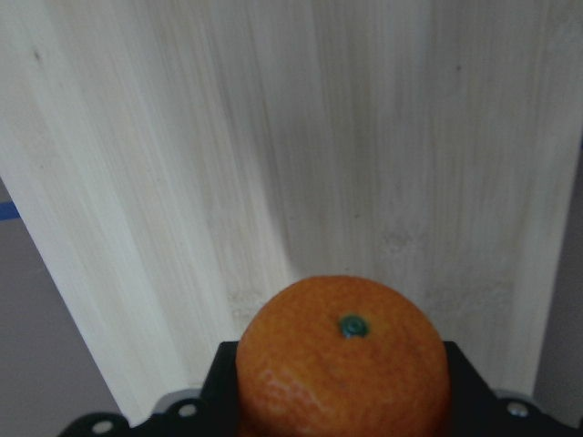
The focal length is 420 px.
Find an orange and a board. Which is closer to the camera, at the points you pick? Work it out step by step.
Orange: at (343, 357), depth ≈ 11.8 cm
Board: at (319, 137), depth ≈ 16.6 cm
Compare the depths: 11.8 < 16.6
Answer: orange
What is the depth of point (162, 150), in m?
0.179
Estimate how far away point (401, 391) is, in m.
0.113
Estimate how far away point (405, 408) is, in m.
0.111
